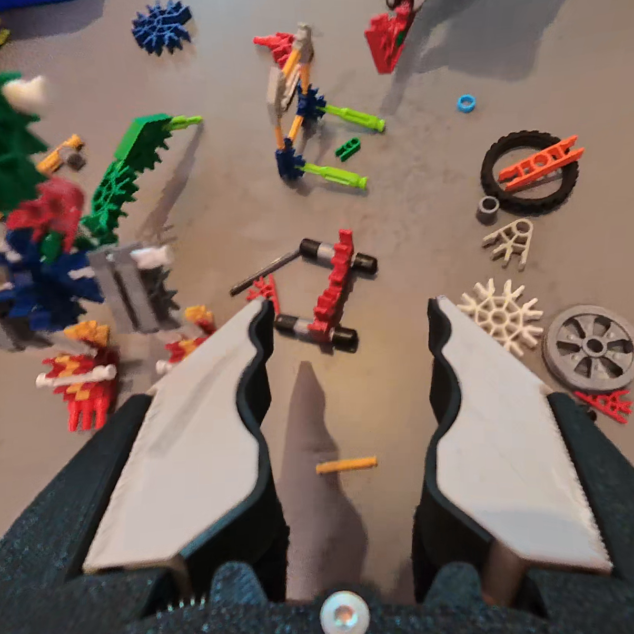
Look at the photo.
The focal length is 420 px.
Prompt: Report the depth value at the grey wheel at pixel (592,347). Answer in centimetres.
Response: 17.5 cm

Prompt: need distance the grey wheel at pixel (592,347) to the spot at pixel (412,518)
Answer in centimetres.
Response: 10.7 cm

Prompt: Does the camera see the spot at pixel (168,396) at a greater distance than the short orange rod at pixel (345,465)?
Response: no

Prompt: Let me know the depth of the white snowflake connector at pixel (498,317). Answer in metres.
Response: 0.187 m

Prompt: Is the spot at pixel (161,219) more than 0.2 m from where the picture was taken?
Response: yes

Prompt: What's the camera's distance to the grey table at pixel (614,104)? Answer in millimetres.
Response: 215 mm

